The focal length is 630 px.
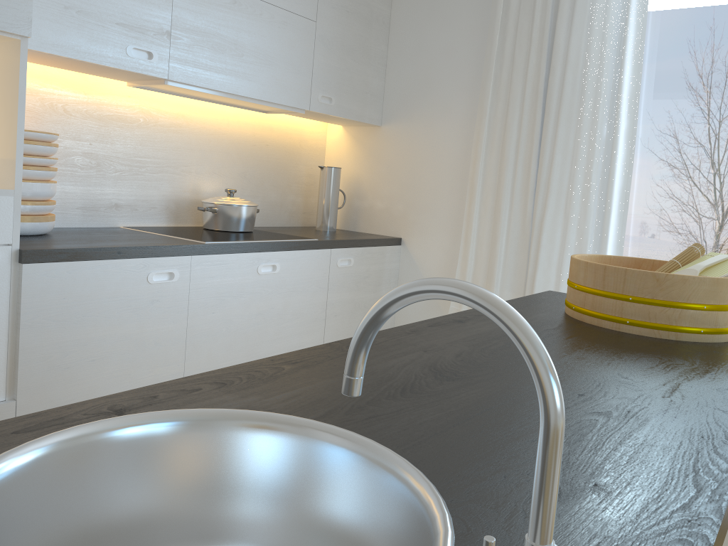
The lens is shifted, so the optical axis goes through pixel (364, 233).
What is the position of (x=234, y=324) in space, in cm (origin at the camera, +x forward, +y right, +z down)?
(250, -52, 36)

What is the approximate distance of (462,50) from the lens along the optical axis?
10.5 ft

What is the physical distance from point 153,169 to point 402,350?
209cm

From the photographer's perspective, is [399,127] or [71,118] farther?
[399,127]

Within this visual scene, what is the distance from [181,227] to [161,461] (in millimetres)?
2308

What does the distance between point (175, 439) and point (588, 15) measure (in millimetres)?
2658

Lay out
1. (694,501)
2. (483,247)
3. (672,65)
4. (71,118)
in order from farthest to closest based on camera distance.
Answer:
(483,247) > (672,65) > (71,118) > (694,501)

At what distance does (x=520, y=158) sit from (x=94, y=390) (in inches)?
79.6

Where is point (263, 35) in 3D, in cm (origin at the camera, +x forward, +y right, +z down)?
(272, -43, -86)

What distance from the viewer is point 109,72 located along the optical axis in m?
2.30

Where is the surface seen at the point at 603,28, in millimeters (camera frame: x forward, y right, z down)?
(2699, 1029, -880)

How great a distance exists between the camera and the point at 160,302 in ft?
7.25

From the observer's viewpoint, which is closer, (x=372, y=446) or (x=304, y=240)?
(x=372, y=446)

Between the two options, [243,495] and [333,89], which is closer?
[243,495]

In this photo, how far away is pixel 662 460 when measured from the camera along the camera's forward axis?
26.6 inches

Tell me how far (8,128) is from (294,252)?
1.24 m

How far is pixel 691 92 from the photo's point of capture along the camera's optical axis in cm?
266

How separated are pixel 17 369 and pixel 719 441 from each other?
5.95 feet

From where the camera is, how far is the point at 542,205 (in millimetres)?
2842

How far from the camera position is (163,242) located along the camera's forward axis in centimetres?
227

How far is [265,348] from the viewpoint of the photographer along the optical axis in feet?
8.73

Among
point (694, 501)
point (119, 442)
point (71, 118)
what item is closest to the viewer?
point (694, 501)

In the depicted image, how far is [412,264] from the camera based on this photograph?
3.38 m
